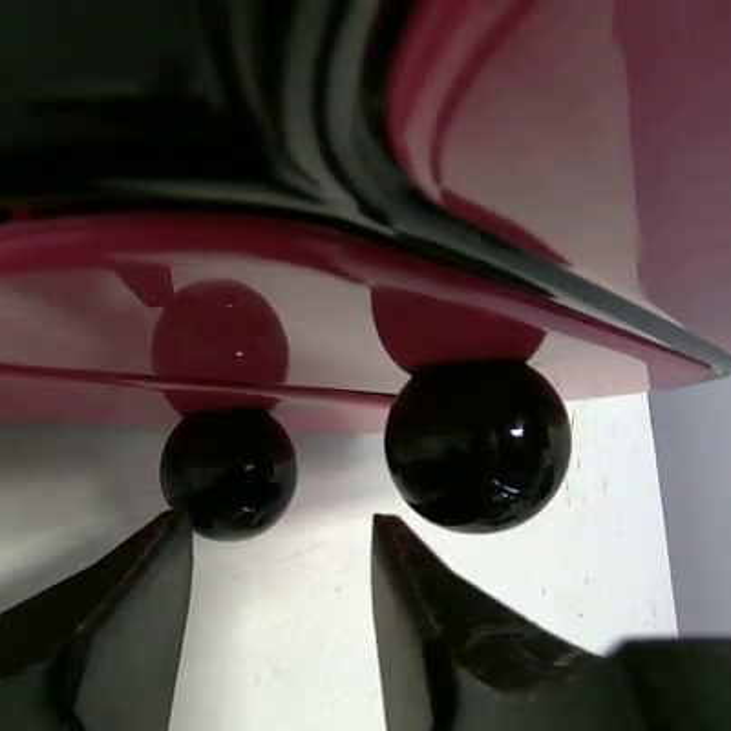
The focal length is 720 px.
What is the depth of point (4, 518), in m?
0.15
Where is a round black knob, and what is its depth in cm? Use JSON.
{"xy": [476, 430], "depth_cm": 11.1}
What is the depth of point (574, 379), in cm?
14.2
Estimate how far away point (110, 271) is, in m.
0.07
